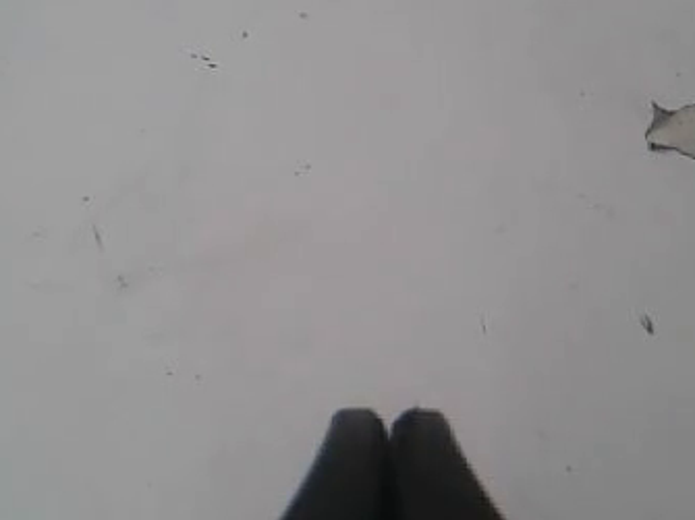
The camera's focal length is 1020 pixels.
how about the spot at (596, 487), is it farther than 400 millimeters from the camera
Answer yes or no.
No.
Point to the white table.
(127, 73)
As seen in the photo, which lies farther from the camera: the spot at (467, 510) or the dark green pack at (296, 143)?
No dark green pack in view.
